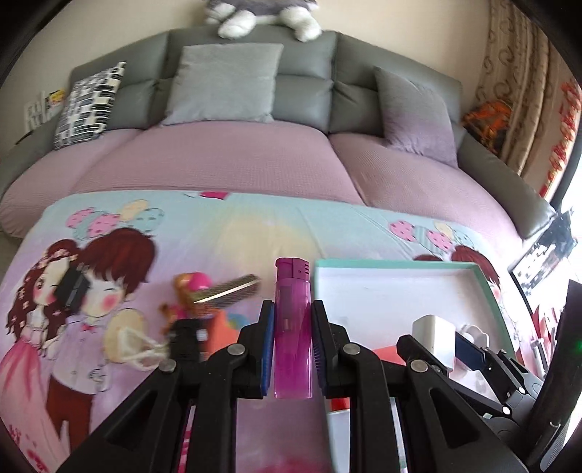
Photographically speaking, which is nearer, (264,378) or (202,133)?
(264,378)

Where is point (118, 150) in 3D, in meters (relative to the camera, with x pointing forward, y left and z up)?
(0.481, 0.524, 0.305)

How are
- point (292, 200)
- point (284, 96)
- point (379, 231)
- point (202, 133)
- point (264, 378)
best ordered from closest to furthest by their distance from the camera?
point (264, 378) < point (379, 231) < point (292, 200) < point (202, 133) < point (284, 96)

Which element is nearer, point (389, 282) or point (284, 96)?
point (389, 282)

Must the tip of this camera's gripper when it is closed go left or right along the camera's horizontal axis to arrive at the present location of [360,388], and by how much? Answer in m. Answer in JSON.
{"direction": "right", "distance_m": 0.022}

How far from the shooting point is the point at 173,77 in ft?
2.189

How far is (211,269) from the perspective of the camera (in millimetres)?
252

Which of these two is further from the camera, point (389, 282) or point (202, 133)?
point (202, 133)

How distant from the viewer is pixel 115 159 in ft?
1.449

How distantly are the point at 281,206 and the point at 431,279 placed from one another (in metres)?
0.259

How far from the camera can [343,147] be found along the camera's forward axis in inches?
27.67

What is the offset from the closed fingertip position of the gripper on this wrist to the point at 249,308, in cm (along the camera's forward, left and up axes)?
(9.9, 4.3, -2.6)

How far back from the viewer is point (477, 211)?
505 millimetres

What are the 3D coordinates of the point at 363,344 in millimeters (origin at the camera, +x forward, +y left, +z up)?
(211, -77, -98)

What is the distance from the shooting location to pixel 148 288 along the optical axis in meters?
0.219

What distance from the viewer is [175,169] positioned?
0.415 metres

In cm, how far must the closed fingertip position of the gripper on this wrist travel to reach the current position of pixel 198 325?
8.5

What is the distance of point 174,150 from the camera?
471 millimetres

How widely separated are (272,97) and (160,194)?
0.580 meters

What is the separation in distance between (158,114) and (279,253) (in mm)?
925

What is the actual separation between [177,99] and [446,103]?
125.6 cm

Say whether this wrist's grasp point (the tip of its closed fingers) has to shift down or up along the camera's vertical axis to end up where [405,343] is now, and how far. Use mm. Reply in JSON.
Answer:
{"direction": "down", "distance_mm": 35}

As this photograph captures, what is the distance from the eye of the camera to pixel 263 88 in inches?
24.72

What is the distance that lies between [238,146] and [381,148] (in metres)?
0.480

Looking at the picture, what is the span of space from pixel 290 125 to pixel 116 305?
30.00 inches

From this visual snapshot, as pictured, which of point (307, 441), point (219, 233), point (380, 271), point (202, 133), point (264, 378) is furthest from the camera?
point (202, 133)

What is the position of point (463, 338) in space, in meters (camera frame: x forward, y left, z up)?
(0.140, -0.151, -0.076)
